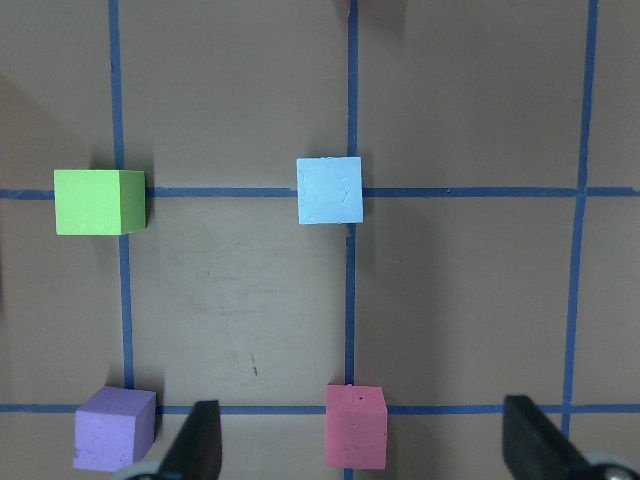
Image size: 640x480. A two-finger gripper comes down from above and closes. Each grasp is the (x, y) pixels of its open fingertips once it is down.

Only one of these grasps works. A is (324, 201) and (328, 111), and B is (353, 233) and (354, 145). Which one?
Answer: B

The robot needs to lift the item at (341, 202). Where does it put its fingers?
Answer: [[288, 192], [369, 189]]

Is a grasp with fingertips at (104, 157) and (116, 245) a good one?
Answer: Yes

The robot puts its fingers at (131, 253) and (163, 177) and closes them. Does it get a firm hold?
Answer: No

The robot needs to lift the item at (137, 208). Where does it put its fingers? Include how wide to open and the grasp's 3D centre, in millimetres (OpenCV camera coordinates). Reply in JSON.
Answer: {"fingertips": [[102, 245], [104, 157]], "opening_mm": 86, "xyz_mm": [-215, -39, 454]}

